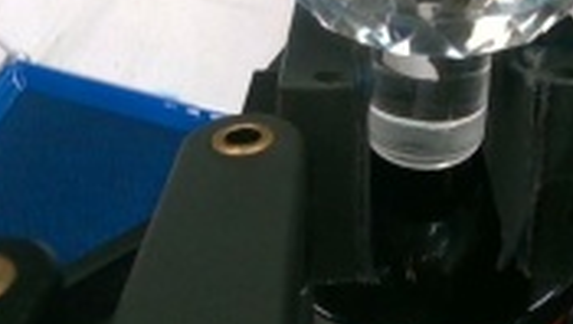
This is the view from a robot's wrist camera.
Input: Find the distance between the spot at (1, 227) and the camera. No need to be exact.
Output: Around 204mm.
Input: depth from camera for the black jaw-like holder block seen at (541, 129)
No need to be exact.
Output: Roughly 84mm from the viewpoint.
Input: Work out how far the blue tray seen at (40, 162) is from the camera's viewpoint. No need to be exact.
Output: The blue tray seen at (40, 162) sits about 213mm away.
